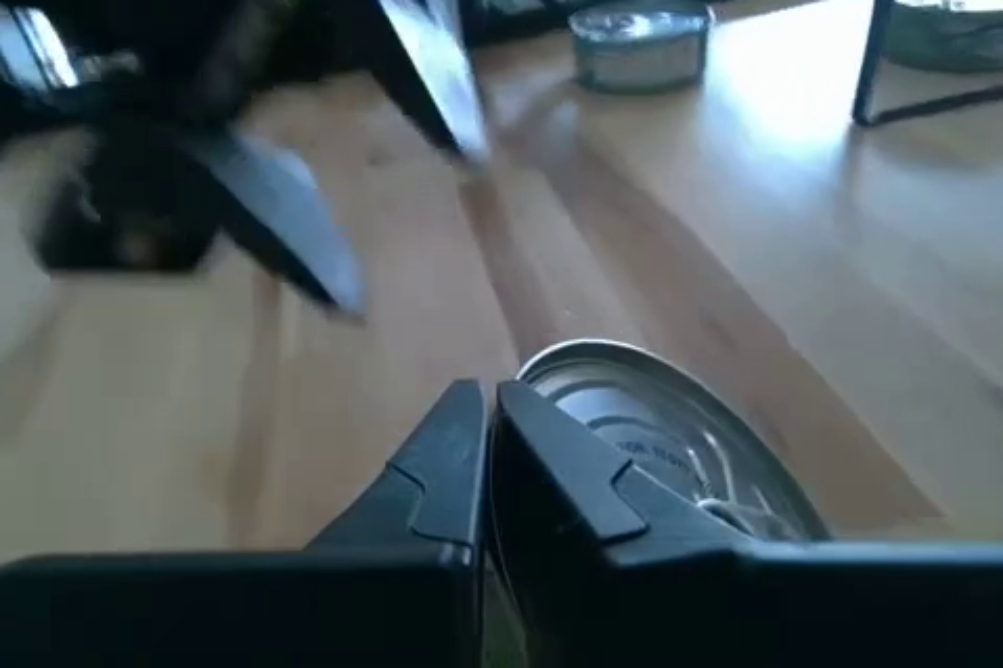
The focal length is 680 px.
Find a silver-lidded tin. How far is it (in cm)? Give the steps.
Pixel: (639, 38)
Opposite edges: (574, 45), (706, 45)
Apparent span = 706 - 574 = 132 px
Physical span ≈ 7.8 cm
Depth = focal length · physical span / apparent span = 680 · 7.8 / 132 = 40.2 cm
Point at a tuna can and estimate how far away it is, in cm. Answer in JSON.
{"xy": [616, 386], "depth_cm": 14.2}
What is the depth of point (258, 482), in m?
0.211
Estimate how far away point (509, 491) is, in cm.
8.8
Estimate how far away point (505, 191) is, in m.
0.339
